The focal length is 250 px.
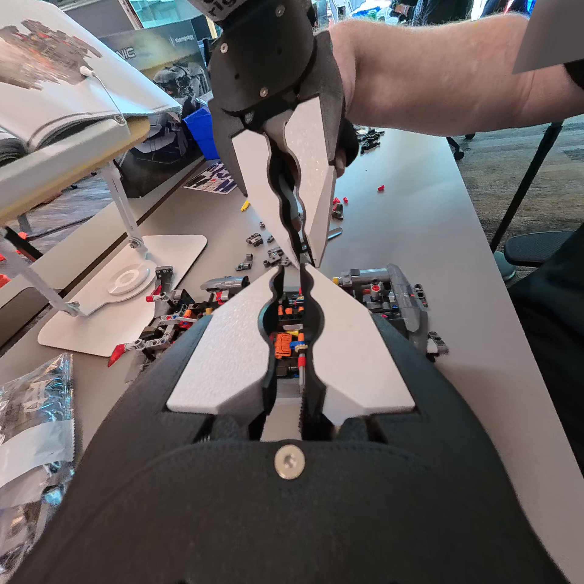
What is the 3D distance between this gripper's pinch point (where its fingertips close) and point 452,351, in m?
0.165

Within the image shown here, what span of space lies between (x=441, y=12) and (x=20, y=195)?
2178 mm

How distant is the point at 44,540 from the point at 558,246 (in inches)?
25.13

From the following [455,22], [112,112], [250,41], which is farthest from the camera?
[112,112]

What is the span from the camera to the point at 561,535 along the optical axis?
0.441 ft

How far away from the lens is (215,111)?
17.1 cm

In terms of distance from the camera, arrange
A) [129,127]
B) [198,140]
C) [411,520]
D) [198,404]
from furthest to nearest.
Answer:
[198,140] > [129,127] > [198,404] > [411,520]

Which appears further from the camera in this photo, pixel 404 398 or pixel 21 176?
pixel 21 176

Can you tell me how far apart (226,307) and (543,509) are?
214mm

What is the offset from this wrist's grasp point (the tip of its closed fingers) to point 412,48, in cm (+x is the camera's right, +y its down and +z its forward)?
(10.5, -19.7, 6.3)

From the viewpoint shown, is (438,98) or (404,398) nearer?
(404,398)

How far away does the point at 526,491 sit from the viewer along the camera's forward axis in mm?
148

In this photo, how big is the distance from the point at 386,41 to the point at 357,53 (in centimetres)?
3.0

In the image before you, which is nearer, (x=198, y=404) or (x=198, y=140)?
(x=198, y=404)

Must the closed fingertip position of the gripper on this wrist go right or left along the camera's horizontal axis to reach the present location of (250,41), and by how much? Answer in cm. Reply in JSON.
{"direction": "left", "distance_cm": 2.6}

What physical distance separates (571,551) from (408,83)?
34.7 centimetres

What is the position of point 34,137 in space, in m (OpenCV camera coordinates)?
(-0.229, -0.137, 0.219)

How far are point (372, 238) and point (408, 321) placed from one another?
178 mm

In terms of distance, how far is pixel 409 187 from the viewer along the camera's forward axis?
0.392 meters

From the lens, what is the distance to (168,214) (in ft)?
1.652

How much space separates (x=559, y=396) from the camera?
202mm

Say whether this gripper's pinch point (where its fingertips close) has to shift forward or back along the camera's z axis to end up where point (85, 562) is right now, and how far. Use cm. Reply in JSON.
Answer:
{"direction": "back", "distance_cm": 11.4}

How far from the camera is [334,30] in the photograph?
0.190 m

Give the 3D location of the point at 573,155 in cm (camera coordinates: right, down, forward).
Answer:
(188.0, -90.8, 163.5)

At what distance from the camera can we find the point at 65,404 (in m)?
0.241

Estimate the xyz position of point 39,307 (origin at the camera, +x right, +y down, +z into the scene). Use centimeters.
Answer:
(-38.5, 2.4, 37.4)

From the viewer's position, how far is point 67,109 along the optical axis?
0.242 m
